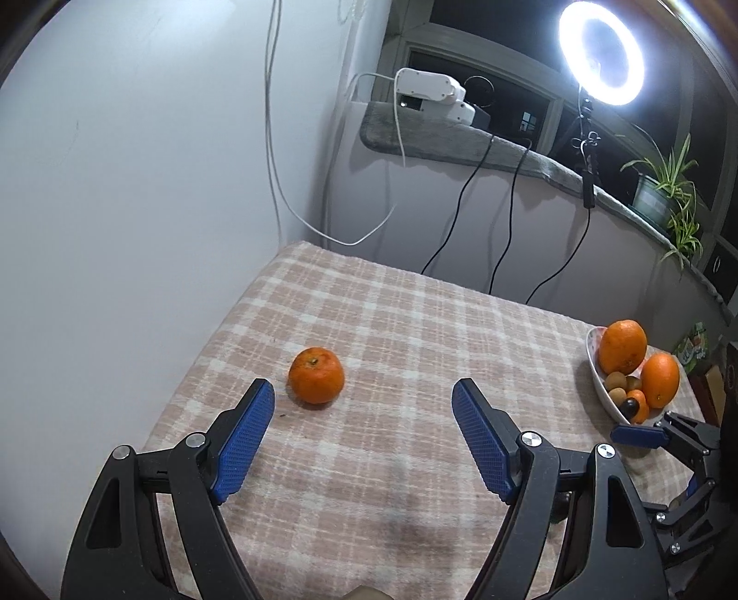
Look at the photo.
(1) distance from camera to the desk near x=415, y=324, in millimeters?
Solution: The desk near x=415, y=324 sits about 274 mm away.
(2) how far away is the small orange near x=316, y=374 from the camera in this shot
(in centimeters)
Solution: Approximately 17.9 cm.
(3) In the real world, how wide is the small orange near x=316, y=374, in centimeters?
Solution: The small orange near x=316, y=374: about 3.9 cm.
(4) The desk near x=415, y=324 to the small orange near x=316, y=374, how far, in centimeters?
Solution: Around 12.7 cm.
